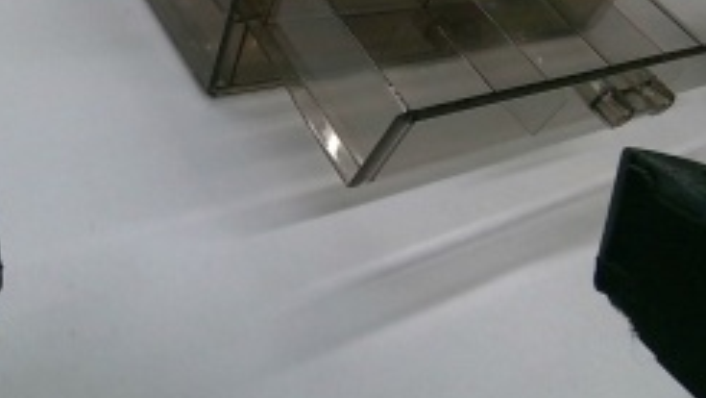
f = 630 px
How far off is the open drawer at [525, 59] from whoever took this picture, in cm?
31.6 centimeters.
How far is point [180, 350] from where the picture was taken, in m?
0.161 meters.
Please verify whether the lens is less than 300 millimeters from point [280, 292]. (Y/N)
Y.
